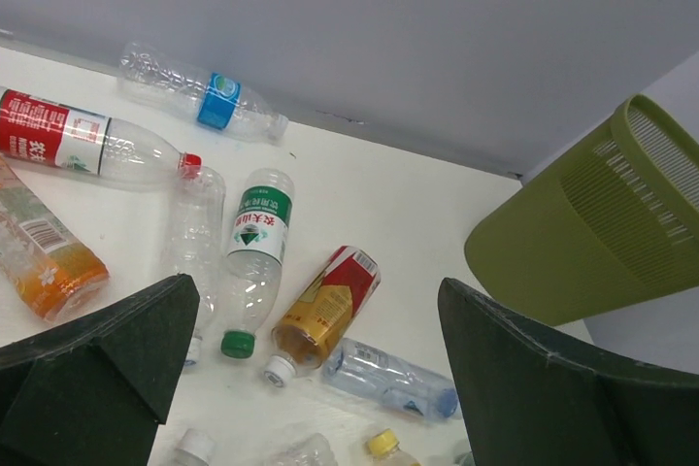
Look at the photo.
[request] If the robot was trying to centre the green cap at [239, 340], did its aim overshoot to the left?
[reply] no
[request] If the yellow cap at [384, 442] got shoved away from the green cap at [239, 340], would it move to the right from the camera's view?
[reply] yes
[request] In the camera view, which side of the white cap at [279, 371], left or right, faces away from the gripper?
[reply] left
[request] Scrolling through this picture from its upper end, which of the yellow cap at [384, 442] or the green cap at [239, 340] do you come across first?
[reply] the green cap
